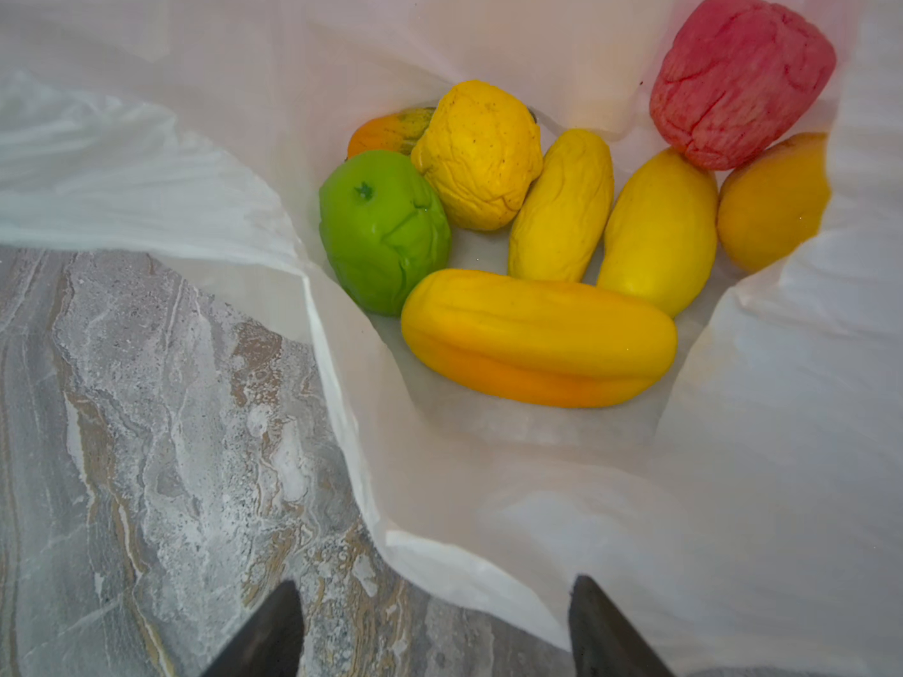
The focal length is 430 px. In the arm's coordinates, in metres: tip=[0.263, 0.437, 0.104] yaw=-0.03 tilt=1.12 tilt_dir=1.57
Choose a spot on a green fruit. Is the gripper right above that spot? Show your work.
Green fruit: pixel (384, 228)
Where the gripper would land: (442, 648)
Error right in the picture ≈ -0.025 m
Error up in the picture ≈ 0.153 m
Picture right, in the arm's axes = (cos(yaw), sin(yaw)) = (cos(-0.03), sin(-0.03)) = (1.000, -0.030)
Picture up, in the arm's axes = (-sin(yaw), cos(yaw)) = (0.030, 1.000)
Move = error right * picture right + error up * picture up = -0.025 * (1.000, -0.030) + 0.153 * (0.030, 1.000) = (-0.020, 0.154) m
New position = tip + move = (0.263, 0.437) + (-0.020, 0.154) = (0.243, 0.591) m
Distance to move = sqrt((-0.020)^2 + 0.154^2) = 0.155 m
Lined up (within 0.02 m)? 0.155 >= 0.02, so no
